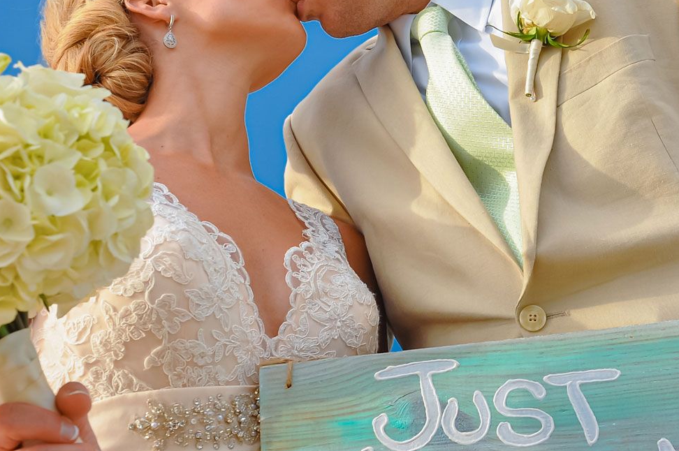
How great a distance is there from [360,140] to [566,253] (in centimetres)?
91

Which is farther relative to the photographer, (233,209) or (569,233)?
(233,209)

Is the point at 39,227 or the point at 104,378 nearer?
the point at 39,227

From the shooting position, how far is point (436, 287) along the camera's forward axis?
264 centimetres

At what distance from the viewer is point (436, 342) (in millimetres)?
2628

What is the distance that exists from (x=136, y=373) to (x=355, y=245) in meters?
0.97

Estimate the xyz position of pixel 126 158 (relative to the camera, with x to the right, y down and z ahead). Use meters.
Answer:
(-0.33, -0.10, 1.55)

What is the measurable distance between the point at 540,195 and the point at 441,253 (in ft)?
1.06

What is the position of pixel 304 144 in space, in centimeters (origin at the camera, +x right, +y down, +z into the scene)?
(-11, -27, 330)

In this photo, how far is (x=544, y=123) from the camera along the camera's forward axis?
8.52 feet

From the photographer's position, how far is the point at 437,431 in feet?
6.96

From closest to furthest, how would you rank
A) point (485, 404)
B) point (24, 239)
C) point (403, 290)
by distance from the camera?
point (24, 239) < point (485, 404) < point (403, 290)

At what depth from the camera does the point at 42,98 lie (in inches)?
56.9

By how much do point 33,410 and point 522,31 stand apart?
1691 mm

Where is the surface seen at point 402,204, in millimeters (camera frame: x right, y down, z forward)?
(182, -62, 2825)

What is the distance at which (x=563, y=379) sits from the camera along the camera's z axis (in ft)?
6.98

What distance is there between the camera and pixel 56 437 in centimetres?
160

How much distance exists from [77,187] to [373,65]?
1.93 m

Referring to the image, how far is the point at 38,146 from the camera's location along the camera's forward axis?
1387 millimetres

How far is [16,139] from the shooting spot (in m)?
1.38

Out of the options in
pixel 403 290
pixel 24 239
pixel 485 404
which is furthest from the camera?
pixel 403 290

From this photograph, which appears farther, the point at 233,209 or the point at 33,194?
the point at 233,209

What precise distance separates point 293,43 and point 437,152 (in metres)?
0.92
